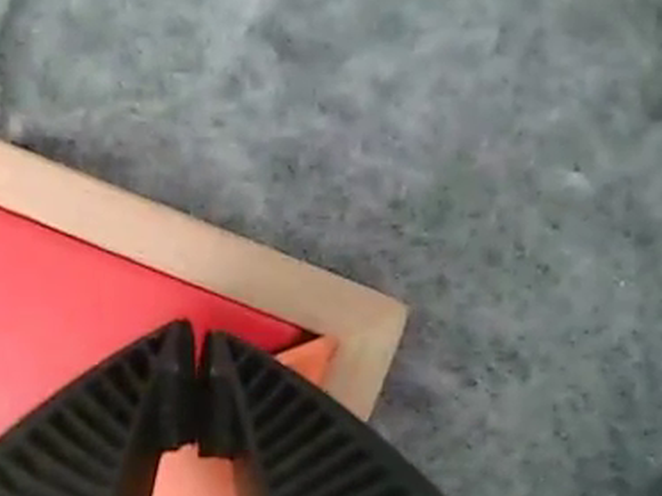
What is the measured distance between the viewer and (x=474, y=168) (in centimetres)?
14.4

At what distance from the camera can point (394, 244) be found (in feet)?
0.47

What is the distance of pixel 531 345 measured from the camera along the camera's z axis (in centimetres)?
14.7

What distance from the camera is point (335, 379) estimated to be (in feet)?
0.44

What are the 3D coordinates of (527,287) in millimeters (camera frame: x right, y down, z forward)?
(34, 7, 146)

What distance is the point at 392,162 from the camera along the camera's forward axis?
0.14 meters

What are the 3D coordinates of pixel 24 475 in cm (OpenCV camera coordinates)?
(-3.5, 2.6, 8.9)

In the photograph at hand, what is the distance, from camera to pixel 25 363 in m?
0.13

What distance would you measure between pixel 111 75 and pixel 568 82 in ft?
0.26

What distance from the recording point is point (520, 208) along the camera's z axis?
0.476ft

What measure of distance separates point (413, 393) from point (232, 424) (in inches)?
1.71

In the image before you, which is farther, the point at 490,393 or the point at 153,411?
the point at 490,393

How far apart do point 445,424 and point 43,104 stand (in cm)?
9.0

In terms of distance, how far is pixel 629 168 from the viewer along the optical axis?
5.76 inches

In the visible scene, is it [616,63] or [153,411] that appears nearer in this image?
[153,411]

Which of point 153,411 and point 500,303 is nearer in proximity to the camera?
point 153,411

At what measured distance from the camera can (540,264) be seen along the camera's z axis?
14.6 cm

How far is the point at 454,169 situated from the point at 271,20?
41mm

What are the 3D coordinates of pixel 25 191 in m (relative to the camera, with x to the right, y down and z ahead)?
(-0.049, -0.009, 0.127)

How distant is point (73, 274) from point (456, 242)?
6.6cm

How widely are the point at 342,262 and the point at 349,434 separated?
44 millimetres
